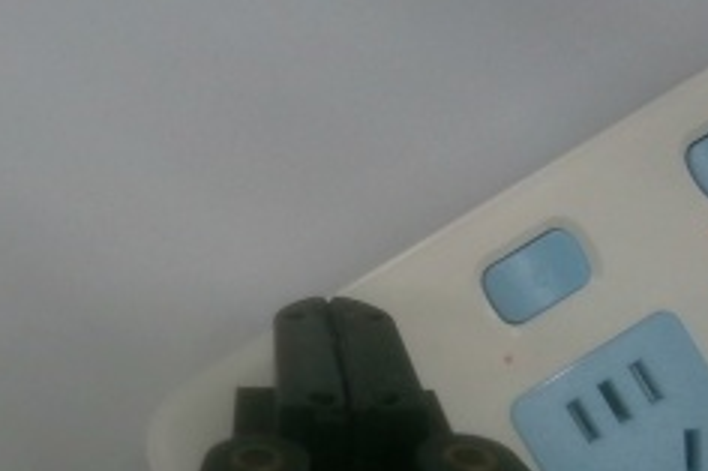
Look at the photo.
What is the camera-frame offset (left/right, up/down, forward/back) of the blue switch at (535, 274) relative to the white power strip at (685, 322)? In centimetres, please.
2.6 cm to the left, 0.8 cm up, 0.1 cm forward

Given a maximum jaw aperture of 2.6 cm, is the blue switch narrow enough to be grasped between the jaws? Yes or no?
yes

